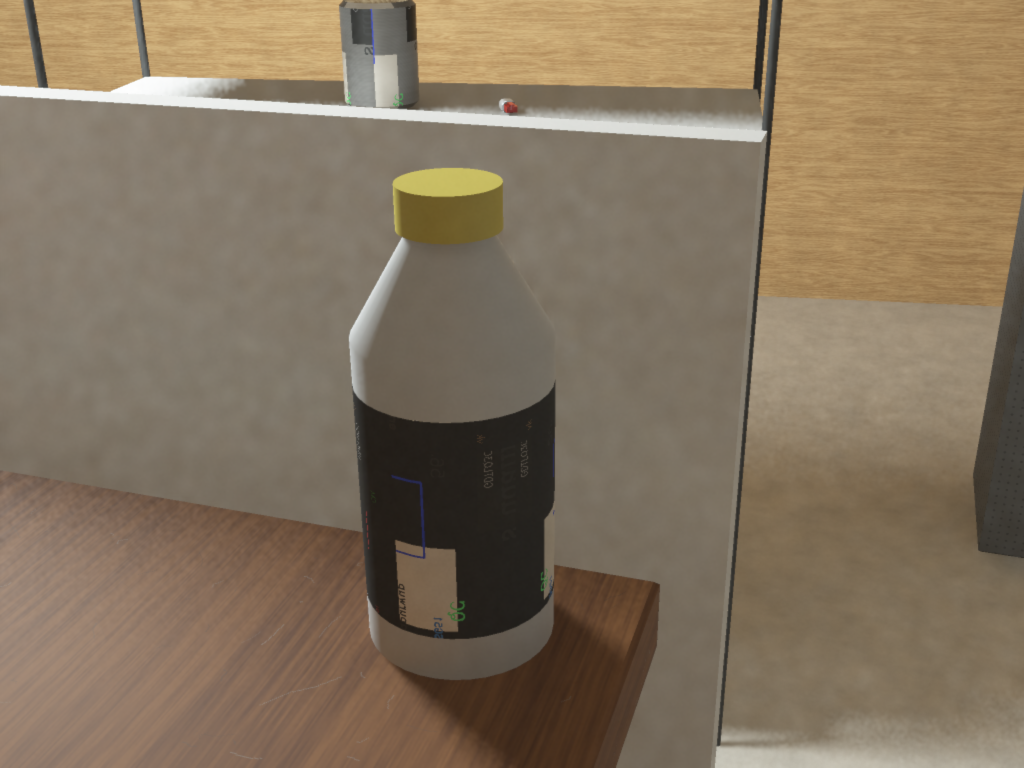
Okay, and how long is the bottle? Tell me briefly.
About 15.1 cm, I think.
How wide is the bottle, for grasping purposes? Tell me briefly.
Best guess: 5.7 cm.
I'd like the distance from the camera to the bottle. Tell me briefly.
It's 32.0 cm away.
